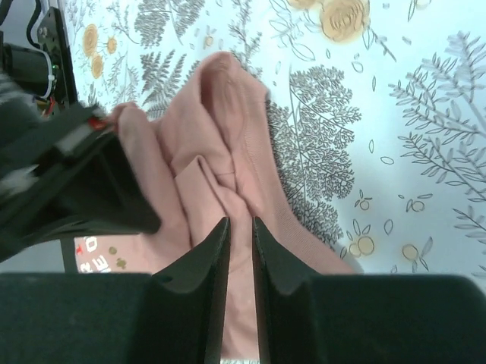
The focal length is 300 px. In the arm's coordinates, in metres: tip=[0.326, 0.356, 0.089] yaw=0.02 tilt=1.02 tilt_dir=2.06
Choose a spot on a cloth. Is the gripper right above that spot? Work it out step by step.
Cloth: at (201, 161)
Where the gripper would land: (302, 212)
Error right in the picture ~ -0.077 m
Error up in the picture ~ 0.038 m
Picture right, in the arm's axes = (cos(yaw), sin(yaw)) = (cos(0.02), sin(0.02)) = (1.000, 0.020)
Picture up, in the arm's axes = (-sin(yaw), cos(yaw)) = (-0.020, 1.000)
Move = error right * picture right + error up * picture up = -0.077 * (1.000, 0.020) + 0.038 * (-0.020, 1.000) = (-0.078, 0.036) m
New position = tip + move = (0.326, 0.356) + (-0.078, 0.036) = (0.248, 0.392) m
Distance to move = sqrt((-0.078)**2 + 0.036**2) = 0.086 m
Lined up (within 0.02 m)? 0.086 >= 0.02, so no
